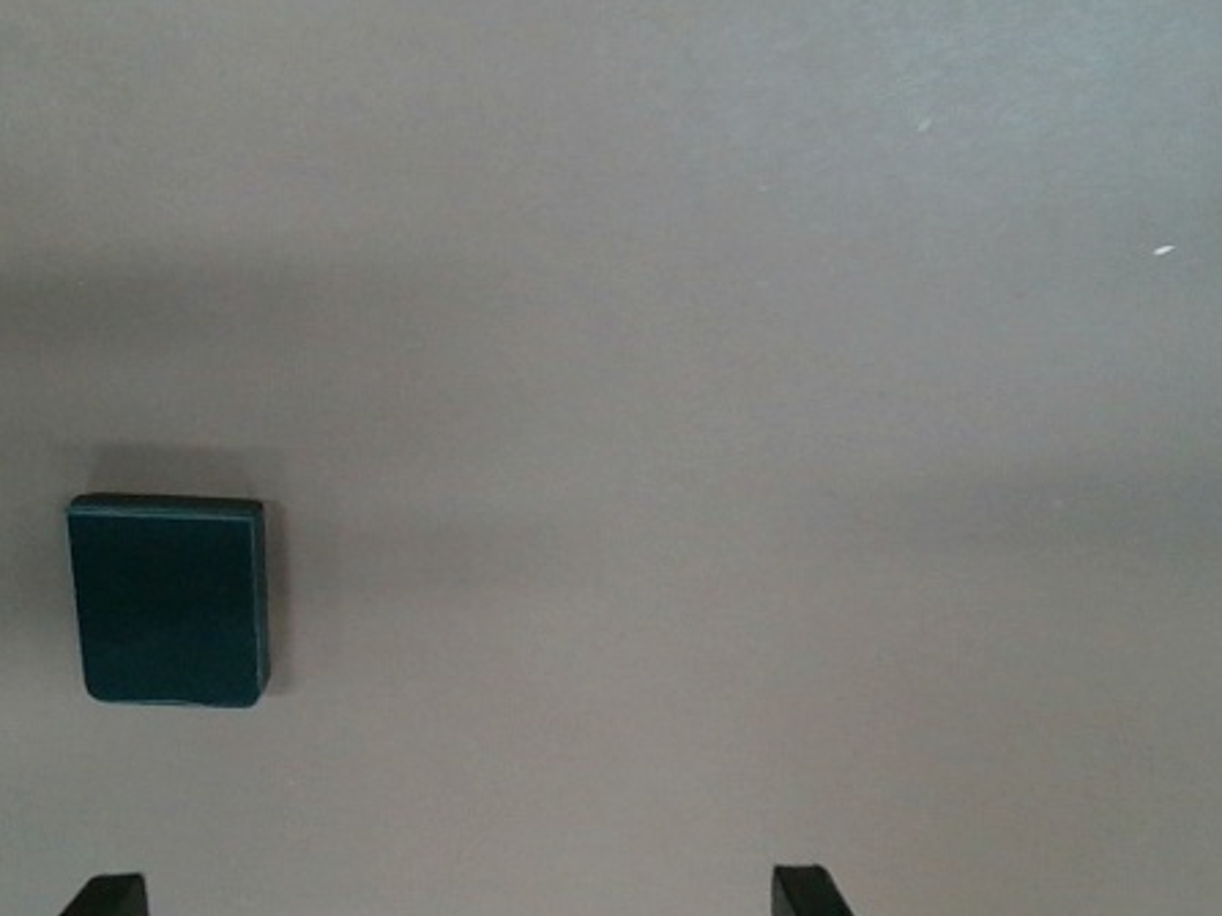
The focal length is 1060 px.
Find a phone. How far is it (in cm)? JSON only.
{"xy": [168, 600], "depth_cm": 40.2}
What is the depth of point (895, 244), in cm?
37.3
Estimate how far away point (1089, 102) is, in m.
0.36
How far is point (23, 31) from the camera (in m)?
0.36
